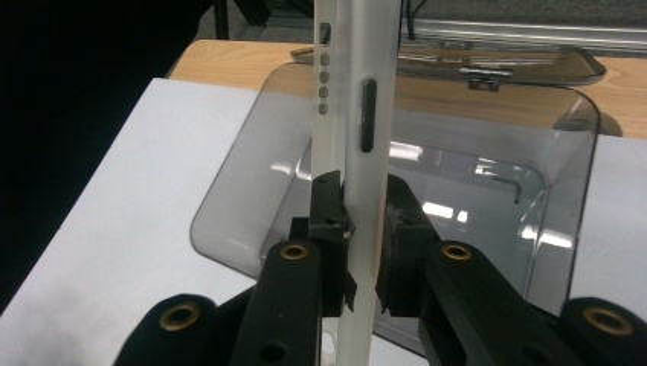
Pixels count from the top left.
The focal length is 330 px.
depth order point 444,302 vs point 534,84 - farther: point 534,84
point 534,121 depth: 288 mm
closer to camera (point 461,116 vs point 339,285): point 339,285
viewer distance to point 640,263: 226 mm
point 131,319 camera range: 345 mm
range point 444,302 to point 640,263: 255 mm
